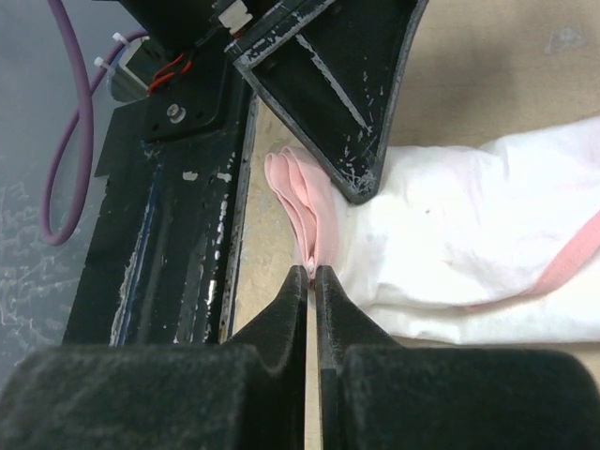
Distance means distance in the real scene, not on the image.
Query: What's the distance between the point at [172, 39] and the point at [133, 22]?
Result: 12.9 cm.
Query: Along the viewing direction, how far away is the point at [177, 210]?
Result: 26.8 cm.
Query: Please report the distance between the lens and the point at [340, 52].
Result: 14.8 cm.
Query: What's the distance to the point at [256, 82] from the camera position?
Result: 14.4 cm.
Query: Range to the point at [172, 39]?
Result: 30.1 cm.
